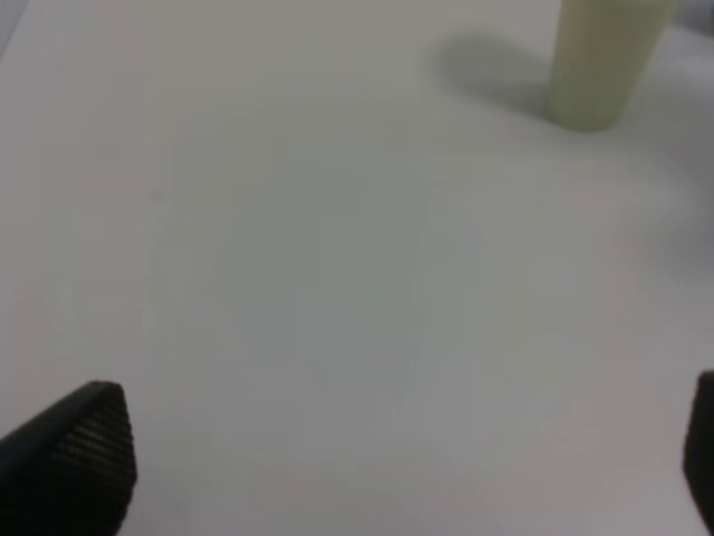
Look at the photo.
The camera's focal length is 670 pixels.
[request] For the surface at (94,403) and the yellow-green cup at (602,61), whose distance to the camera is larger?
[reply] the yellow-green cup at (602,61)
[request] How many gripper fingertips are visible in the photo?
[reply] Two fingertips
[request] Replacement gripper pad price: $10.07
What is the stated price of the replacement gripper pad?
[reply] $10.07
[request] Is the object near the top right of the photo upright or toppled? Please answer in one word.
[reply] Upright
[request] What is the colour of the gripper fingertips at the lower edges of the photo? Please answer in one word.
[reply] Black
